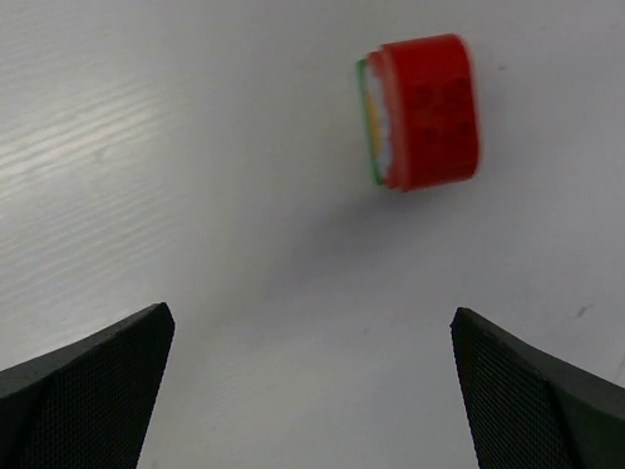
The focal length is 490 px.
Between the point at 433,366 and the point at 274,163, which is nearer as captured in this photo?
the point at 274,163

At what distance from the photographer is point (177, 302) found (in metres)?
0.264

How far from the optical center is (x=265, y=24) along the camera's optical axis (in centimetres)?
24.3

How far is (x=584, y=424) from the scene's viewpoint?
0.073 metres

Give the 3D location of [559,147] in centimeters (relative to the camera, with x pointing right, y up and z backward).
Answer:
(13.8, 4.9, -27.0)

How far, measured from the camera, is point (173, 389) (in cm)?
27.3

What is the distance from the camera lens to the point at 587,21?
10.20 inches

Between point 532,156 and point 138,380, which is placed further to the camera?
point 532,156

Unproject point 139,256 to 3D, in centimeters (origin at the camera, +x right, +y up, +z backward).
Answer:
(-8.9, -1.2, -25.8)

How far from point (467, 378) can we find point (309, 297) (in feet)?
0.481

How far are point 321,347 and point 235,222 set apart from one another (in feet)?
0.283

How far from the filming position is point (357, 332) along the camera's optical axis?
278mm

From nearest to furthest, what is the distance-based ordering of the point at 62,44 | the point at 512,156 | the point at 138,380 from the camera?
the point at 138,380 < the point at 62,44 < the point at 512,156

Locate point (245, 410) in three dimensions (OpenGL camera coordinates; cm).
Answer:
(-3.9, -10.2, -28.0)

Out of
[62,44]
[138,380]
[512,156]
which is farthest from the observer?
[512,156]

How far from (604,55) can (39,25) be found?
0.286 meters

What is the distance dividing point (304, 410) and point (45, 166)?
190mm

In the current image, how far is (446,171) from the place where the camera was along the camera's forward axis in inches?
8.09

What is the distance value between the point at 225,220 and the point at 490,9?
17.5 cm

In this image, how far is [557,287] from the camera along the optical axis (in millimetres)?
287

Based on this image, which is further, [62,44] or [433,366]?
[433,366]

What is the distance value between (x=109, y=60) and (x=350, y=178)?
130mm

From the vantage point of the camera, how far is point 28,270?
0.253 meters
